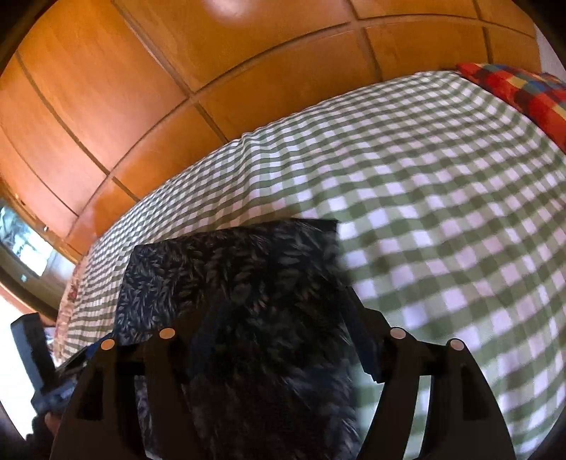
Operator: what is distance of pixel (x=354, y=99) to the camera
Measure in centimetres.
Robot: The depth of pixel (x=354, y=99) is 30.5 centimetres.
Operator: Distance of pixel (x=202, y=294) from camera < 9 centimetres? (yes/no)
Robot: no
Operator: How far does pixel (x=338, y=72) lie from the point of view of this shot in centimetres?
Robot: The depth at pixel (x=338, y=72) is 34.5 centimetres.
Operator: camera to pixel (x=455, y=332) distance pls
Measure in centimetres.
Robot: The distance between the lens and pixel (x=455, y=332) is 8.9 centimetres.
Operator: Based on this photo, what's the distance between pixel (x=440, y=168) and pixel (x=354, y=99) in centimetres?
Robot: The distance separating pixel (x=440, y=168) and pixel (x=354, y=99) is roughly 22.0 centimetres.
